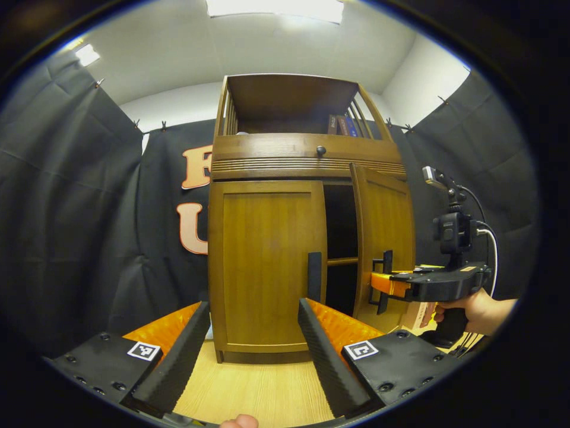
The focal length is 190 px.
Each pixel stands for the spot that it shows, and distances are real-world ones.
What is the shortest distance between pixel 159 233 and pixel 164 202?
221 mm

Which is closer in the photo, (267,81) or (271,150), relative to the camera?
(271,150)

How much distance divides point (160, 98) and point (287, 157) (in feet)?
7.83

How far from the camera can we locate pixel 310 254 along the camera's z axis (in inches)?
15.66

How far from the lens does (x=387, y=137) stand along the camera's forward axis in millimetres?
539

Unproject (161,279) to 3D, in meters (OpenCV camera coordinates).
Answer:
(-0.712, 0.444, 0.889)

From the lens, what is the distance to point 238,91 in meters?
0.68

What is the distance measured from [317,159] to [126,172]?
3.544 ft

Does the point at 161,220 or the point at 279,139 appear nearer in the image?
the point at 279,139

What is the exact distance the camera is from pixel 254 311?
402 millimetres

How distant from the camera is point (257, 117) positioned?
887 millimetres

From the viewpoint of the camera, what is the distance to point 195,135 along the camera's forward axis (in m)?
1.06

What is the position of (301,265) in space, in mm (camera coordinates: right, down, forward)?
(41, 136, 431)

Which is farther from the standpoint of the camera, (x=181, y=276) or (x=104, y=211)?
(x=181, y=276)

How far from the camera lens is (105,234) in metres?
0.63

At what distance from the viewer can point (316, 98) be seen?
2.426ft

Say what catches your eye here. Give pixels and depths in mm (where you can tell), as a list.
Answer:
- shoe cabinet (290,160): 477 mm
- pale wooden bench (254,392)

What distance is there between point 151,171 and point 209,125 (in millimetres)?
530
